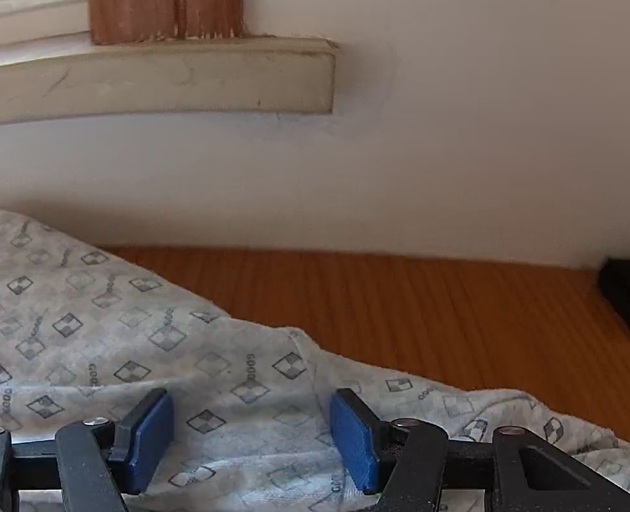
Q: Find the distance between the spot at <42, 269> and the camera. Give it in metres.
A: 0.167
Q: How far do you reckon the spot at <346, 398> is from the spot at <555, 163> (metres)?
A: 0.201
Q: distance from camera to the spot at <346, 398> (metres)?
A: 0.121
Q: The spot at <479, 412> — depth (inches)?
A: 5.3
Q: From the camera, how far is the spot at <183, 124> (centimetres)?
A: 22.6
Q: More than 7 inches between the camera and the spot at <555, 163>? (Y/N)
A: Y
